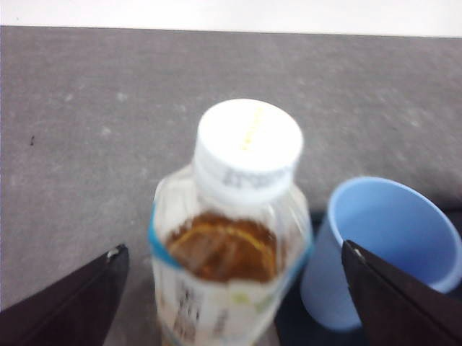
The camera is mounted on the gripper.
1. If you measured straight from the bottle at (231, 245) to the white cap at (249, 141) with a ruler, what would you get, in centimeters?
approximately 3.8 cm
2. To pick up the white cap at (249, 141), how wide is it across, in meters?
approximately 0.033 m
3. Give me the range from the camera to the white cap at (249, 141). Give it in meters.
approximately 0.103 m
